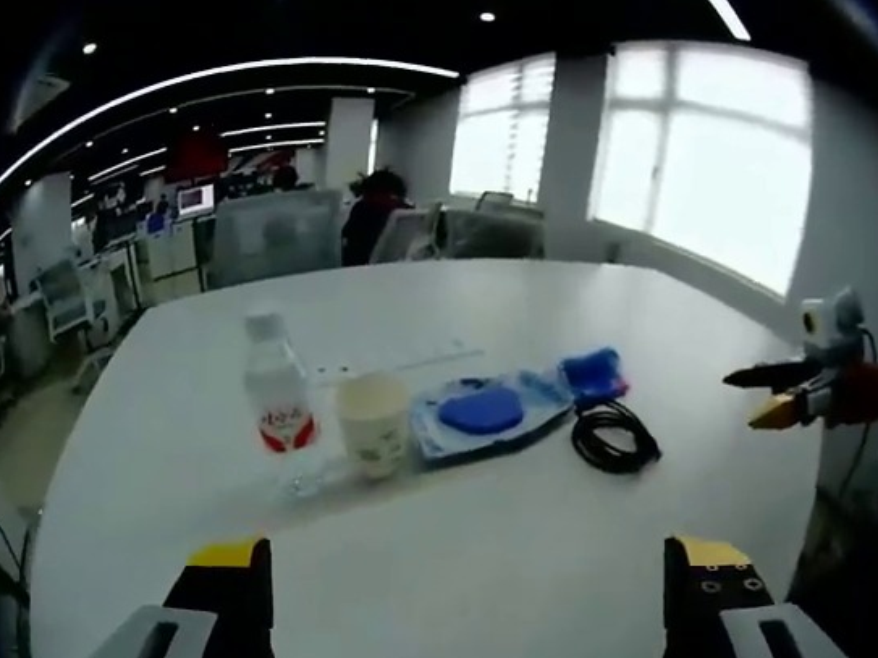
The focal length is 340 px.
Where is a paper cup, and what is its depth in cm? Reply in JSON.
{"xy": [374, 424], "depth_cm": 27.7}
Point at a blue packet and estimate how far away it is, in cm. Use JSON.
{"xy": [594, 372], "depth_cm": 49.9}
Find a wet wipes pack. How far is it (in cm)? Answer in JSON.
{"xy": [482, 411], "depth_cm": 41.0}
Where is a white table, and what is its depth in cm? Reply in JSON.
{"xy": [464, 521], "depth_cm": 29.2}
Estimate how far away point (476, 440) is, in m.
0.371
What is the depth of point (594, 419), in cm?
43.0
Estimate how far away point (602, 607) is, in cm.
22.3
